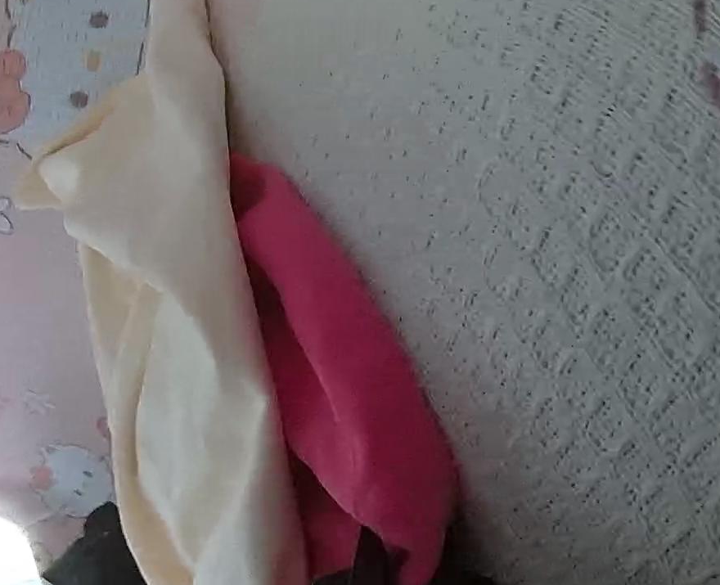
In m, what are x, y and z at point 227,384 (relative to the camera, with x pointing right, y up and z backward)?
(-0.035, -0.023, -0.128)

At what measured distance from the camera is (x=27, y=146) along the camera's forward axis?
0.981 feet

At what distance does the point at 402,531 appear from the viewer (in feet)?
0.29

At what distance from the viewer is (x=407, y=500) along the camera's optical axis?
0.302 ft

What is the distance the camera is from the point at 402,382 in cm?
10.4

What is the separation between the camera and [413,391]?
0.10 meters

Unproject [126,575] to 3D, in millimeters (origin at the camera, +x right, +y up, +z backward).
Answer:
(-214, -234, -357)

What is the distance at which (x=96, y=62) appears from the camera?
270 mm

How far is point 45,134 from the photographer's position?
0.29m

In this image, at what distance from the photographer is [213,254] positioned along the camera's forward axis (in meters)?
0.14

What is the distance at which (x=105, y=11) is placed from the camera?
0.25 m
